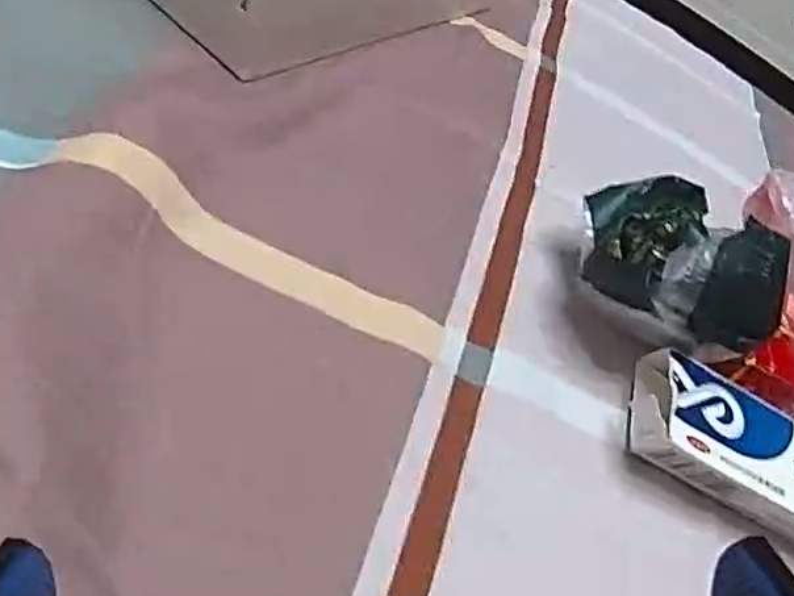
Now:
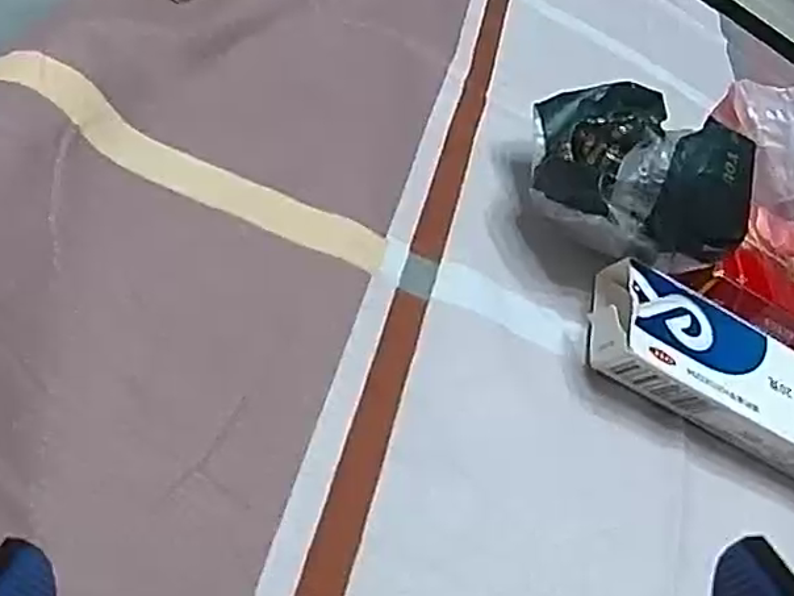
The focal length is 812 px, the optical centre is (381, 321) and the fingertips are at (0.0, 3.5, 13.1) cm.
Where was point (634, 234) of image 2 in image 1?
[676, 329]
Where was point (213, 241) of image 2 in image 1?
[282, 327]
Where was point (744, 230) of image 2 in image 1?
[777, 322]
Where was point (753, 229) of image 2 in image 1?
[785, 317]
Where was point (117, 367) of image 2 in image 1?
[194, 448]
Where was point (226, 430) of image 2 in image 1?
[297, 510]
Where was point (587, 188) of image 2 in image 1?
[634, 284]
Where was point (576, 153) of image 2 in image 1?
[624, 249]
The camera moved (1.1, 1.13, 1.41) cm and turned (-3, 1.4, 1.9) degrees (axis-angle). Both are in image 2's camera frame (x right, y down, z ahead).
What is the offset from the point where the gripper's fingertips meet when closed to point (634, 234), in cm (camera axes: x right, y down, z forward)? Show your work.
Same point in image 1: (676, 329)
Lens distortion: small
Corrected for the turn = (676, 329) rotated by (3, -1.4, -1.9) degrees = (653, 277)
Disparity in y = 277 - 234 = 43 px
Pixels from centre = 277 - 321 = -44 px
Depth = (focal length × move down - pixels from centre × move ahead) / disparity = (812 × 1.13 - (-44) × 1.41) / 43 = (917.56 - (-62.04)) / 43 = 979.6 / 43 = 22.8 cm
Right of the camera ≈ 7.4 cm
Down from the camera ≈ -2.5 cm
Offset = (right, down, depth) - fingertips = (7.4, -2.5, 22.8) - (0.0, 3.5, 13.1) = (7.4, -6.0, 9.7) cm
Would the fingertips close on that exact spot? no
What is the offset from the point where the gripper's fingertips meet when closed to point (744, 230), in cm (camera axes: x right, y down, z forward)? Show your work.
Same point in image 1: (777, 322)
Lens distortion: too large to triangulate
Depth ≈ 22.8 cm
Right of the camera ≈ 11.0 cm
Down from the camera ≈ -2.8 cm
Offset = (right, down, depth) - fingertips = (11.0, -2.8, 22.8) - (0.0, 3.5, 13.1) = (11.0, -6.3, 9.7) cm
Would the fingertips close on that exact spot? no
